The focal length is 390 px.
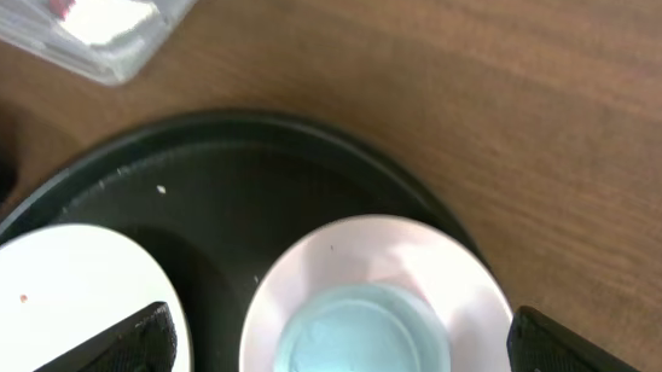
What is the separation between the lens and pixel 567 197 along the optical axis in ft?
0.747

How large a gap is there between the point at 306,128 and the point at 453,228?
0.357 feet

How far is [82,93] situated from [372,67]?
243mm

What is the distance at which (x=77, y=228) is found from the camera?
0.260m

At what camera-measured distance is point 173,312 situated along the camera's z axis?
229 mm

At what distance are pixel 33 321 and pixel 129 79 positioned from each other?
0.191 metres

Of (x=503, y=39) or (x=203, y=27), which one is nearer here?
(x=503, y=39)

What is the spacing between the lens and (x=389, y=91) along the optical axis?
27.5cm

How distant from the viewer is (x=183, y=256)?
25.4 centimetres

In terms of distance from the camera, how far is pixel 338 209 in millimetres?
246

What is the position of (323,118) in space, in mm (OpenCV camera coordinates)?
(-5, -47, 278)

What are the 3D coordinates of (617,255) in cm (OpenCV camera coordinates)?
(15.8, 3.8, 21.2)

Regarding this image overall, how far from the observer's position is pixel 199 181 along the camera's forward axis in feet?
0.893

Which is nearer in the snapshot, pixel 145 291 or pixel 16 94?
pixel 145 291

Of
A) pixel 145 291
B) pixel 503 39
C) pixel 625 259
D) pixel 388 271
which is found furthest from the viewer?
pixel 503 39

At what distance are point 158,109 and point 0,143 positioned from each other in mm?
142

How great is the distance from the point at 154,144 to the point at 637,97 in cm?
32.3

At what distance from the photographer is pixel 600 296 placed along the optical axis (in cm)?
20.6

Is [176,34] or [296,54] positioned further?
[176,34]

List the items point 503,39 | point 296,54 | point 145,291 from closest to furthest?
1. point 145,291
2. point 503,39
3. point 296,54

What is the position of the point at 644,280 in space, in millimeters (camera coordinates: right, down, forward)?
(167, 50, 205)

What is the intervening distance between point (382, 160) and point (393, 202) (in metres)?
0.026

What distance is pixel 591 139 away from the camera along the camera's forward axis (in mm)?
237
